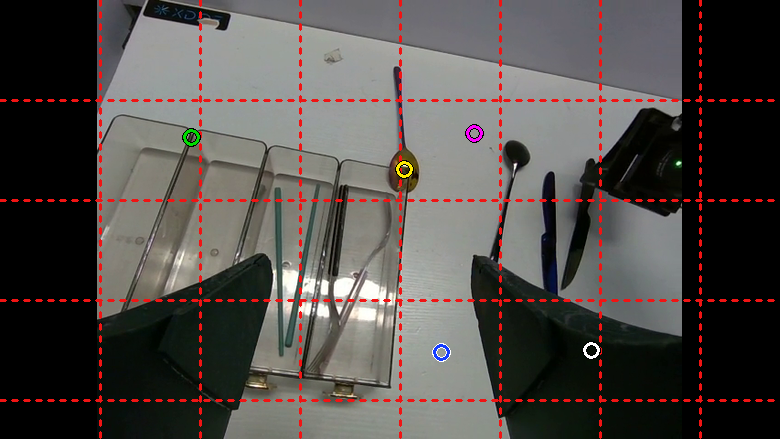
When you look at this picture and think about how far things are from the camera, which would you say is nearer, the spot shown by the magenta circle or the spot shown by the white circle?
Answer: The spot shown by the white circle
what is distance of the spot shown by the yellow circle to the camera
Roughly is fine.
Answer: Roughly 456 millimeters
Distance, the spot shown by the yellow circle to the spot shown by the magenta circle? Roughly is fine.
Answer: Roughly 137 millimeters
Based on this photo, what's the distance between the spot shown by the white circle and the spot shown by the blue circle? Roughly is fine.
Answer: Roughly 358 millimeters
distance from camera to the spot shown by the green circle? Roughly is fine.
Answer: Roughly 373 millimeters
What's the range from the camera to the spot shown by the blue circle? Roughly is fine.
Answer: Roughly 398 millimeters
